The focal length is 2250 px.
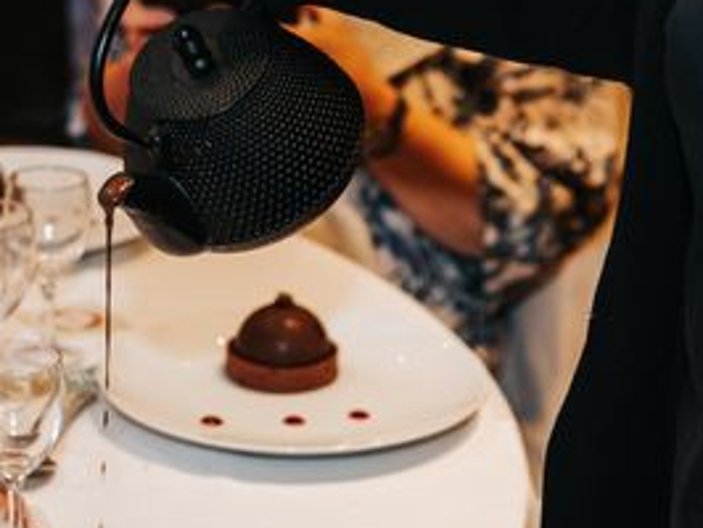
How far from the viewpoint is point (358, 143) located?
5.34 ft

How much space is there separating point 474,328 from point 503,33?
1268 mm

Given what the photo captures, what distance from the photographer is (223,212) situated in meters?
1.56

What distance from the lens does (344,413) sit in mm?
1960

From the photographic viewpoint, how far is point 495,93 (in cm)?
285

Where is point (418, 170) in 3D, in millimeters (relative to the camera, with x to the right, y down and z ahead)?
(83, -116, 2805)

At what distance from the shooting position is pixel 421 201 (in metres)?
2.83

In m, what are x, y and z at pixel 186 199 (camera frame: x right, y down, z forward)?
(-0.11, -0.04, 1.55)

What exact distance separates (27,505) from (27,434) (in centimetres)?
13

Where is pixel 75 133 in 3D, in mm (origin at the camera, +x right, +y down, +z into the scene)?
(-504, -240, 4104)

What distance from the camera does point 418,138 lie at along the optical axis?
9.12 feet

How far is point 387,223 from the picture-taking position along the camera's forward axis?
2894 millimetres

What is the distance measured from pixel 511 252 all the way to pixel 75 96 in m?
1.49

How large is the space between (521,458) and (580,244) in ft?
3.50

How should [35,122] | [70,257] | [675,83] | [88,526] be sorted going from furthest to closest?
[35,122], [70,257], [88,526], [675,83]

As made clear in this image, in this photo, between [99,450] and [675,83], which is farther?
[99,450]

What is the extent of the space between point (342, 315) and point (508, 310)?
92cm

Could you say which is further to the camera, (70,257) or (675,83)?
(70,257)

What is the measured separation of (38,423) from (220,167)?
26cm

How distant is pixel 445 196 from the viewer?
282 cm

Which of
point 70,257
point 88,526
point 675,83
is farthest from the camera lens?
point 70,257

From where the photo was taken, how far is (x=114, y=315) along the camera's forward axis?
7.07 ft

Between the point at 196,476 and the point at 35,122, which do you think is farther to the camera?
the point at 35,122
